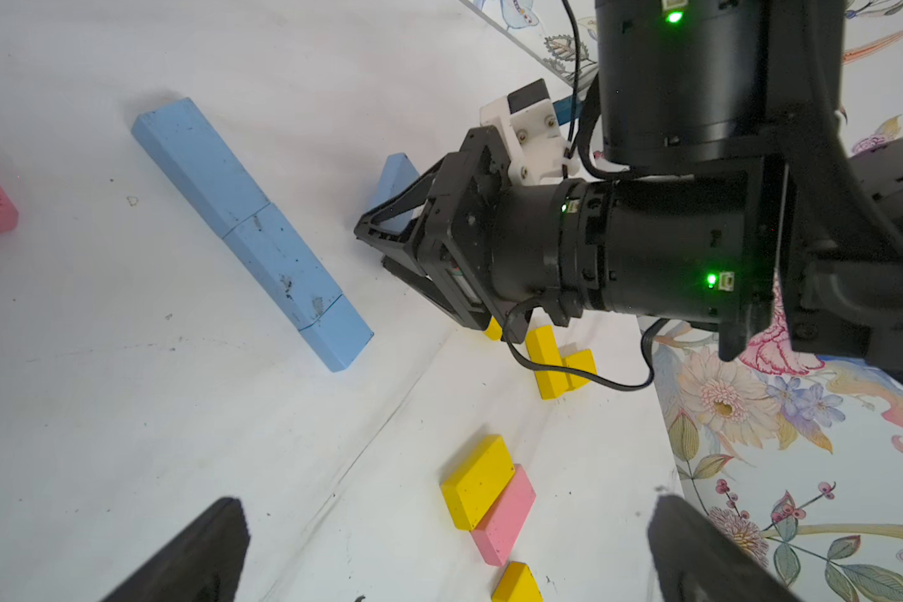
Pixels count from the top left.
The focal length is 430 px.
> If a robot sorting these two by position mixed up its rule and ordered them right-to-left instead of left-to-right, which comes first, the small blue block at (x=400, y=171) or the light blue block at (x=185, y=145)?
The small blue block.
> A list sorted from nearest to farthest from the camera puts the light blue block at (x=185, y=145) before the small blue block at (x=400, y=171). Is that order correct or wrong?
Correct.
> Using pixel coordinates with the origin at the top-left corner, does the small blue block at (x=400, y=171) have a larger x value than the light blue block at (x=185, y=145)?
Yes.
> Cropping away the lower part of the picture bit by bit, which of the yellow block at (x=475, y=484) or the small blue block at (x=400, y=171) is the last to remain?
The small blue block.
